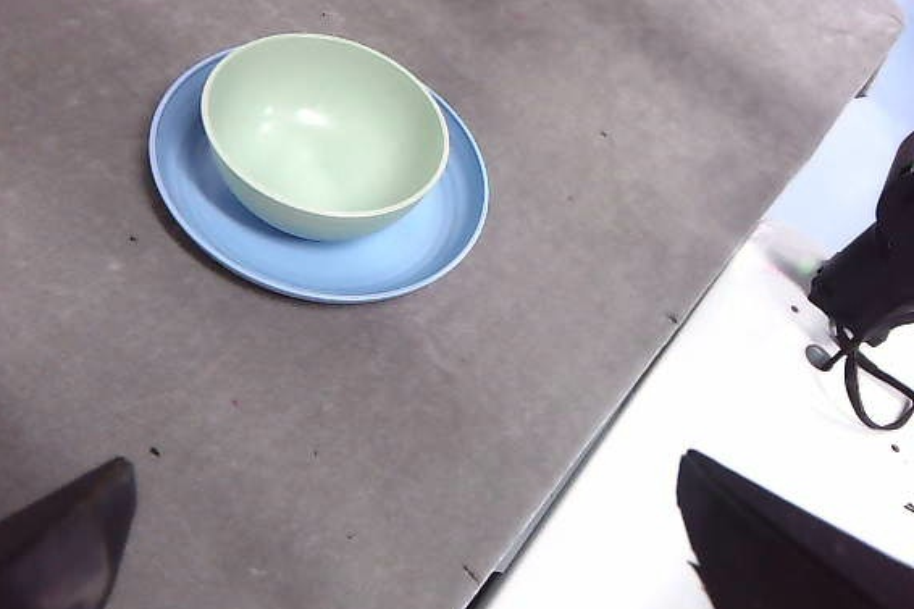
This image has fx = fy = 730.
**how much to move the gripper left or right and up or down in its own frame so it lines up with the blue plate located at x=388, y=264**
13 mm to the left, 59 mm down

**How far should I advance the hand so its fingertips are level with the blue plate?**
300 mm

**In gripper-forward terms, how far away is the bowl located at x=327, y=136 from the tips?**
373 mm

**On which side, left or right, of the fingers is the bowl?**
left

